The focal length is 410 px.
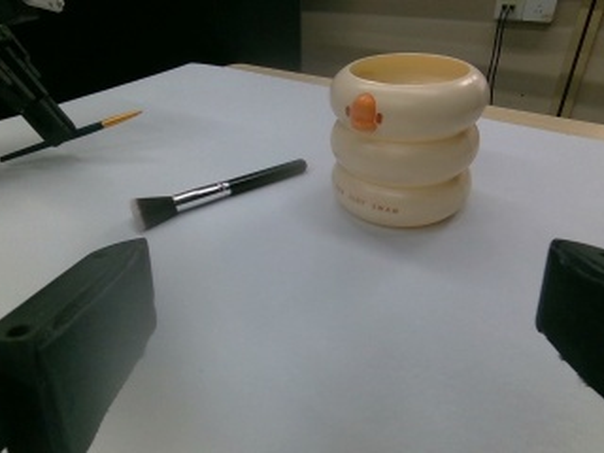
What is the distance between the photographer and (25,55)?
38.3 cm

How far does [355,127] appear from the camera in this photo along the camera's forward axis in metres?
0.251

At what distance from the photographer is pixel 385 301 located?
0.768ft

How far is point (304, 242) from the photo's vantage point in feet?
0.926

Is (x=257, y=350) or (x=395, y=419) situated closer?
(x=395, y=419)

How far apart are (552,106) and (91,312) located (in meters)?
1.614

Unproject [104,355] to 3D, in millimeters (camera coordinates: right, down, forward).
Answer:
(-33, 22, 70)

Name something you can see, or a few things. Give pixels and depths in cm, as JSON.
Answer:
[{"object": "makeup brush", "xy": [218, 191], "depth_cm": 33.0}, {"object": "cup", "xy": [408, 136], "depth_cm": 24.4}]

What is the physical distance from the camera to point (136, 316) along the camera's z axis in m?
0.080

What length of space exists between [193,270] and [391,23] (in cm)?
154.5

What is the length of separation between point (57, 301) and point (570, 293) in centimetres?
9.4

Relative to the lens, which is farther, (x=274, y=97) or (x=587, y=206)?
(x=274, y=97)

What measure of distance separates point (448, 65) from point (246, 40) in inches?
47.01

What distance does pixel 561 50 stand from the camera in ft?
4.134

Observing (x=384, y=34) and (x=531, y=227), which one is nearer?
(x=531, y=227)

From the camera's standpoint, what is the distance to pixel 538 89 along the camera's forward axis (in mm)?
1348

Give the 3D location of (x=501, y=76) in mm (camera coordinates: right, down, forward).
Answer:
(684, -516, 1387)

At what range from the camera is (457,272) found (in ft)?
0.815
